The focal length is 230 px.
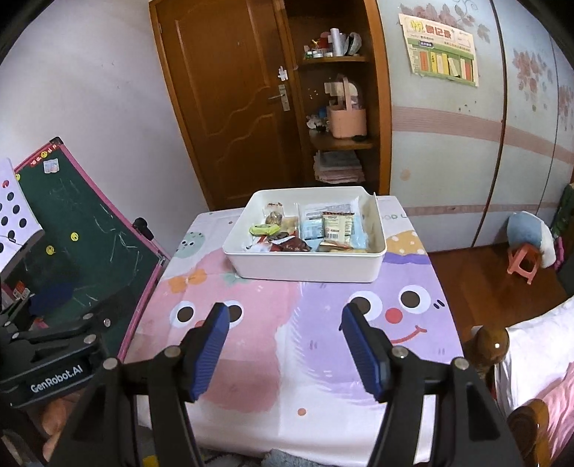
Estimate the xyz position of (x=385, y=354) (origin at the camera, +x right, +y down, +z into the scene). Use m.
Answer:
(0.039, 0.047, 0.074)

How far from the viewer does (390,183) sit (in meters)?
1.00

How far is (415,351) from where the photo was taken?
0.29 metres

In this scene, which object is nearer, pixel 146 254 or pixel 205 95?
pixel 146 254

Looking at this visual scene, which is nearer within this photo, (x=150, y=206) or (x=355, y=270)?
(x=355, y=270)

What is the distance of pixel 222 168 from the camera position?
1675 mm

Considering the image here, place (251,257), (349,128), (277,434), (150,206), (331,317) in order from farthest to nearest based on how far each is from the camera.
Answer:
(150,206)
(349,128)
(251,257)
(331,317)
(277,434)

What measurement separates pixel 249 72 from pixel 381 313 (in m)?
1.54

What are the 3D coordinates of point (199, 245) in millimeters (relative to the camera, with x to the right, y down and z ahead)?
(-250, 32, 613)

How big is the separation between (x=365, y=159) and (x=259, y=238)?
0.89 meters

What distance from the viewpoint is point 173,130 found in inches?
53.94

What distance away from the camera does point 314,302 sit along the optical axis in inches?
16.02

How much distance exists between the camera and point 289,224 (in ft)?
1.85

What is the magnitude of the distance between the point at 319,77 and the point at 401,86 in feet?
2.25

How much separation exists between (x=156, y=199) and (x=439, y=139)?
5.174ft

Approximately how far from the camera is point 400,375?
0.206 feet

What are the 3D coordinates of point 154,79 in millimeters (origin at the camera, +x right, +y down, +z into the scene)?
(-884, -1062, 1073)

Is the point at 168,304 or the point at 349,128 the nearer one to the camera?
the point at 168,304

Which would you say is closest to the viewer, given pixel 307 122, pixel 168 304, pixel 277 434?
pixel 277 434

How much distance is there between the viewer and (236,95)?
4.333 ft

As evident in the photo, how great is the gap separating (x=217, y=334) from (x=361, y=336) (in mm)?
68

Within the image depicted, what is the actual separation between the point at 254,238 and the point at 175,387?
1.715ft

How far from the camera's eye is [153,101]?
110.5cm
